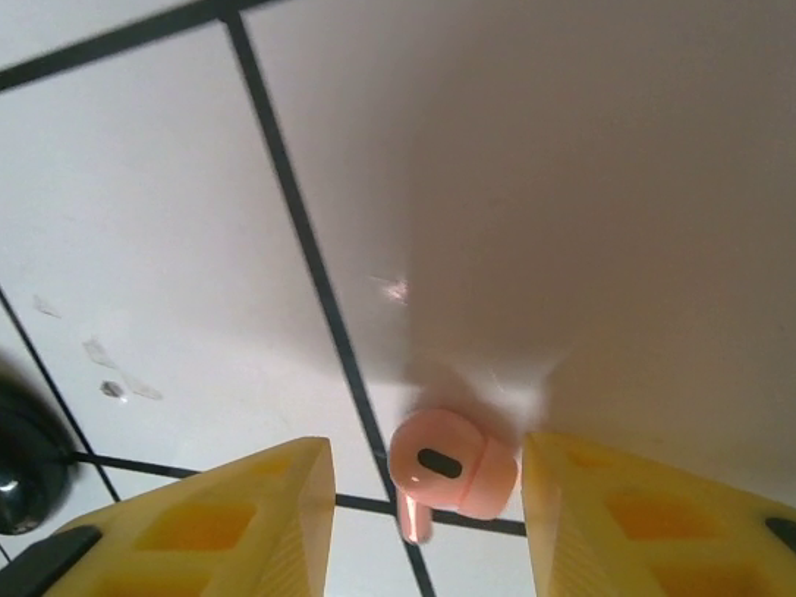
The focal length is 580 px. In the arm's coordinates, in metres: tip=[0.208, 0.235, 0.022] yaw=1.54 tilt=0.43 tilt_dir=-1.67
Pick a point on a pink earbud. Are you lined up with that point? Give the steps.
Pink earbud: at (447, 465)
Spot straight below the gripper: (425, 464)
Offset right in the image ≈ 0.004 m
Offset up in the image ≈ 0.000 m
Image right, in the arm's axes = (cos(yaw), sin(yaw)) = (cos(1.54), sin(1.54)) = (0.031, 1.000)
Image up, in the arm's axes = (-sin(yaw), cos(yaw)) = (-1.000, 0.031)
Move = offset right × image right + offset up × image up = 0.004 × (0.031, 1.000) + 0.000 × (-1.000, 0.031) = (0.000, 0.004) m
New position = tip + move = (0.208, 0.235) + (0.000, 0.004) = (0.208, 0.239) m
Distance to move = √(0.000² + 0.004²) = 0.004 m
Lined up (within 0.02 m)? 0.004 < 0.02, so yes
